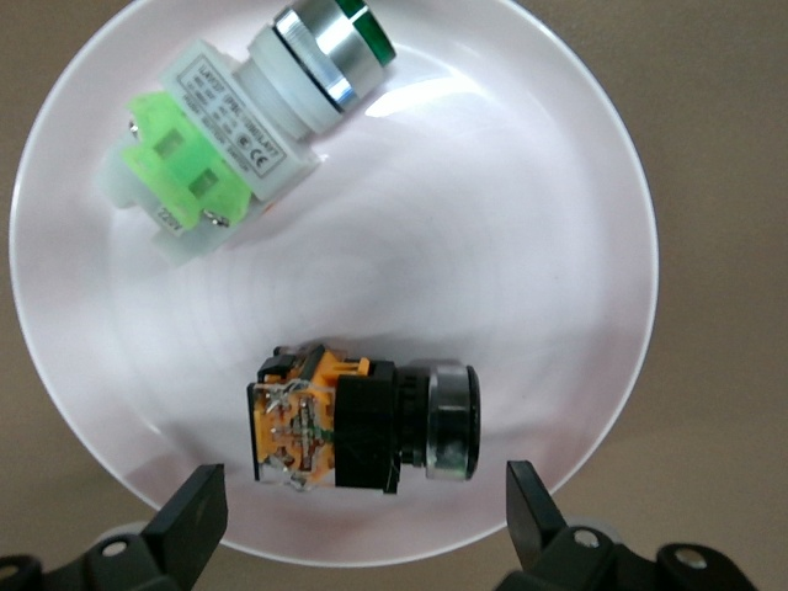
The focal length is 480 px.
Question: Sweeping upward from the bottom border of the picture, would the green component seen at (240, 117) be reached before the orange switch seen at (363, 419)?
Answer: No.

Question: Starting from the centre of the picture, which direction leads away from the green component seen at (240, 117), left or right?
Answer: Right.

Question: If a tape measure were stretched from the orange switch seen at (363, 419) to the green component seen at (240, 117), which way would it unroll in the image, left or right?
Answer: Left.

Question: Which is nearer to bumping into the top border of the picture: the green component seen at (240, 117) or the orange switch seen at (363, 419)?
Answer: The green component.

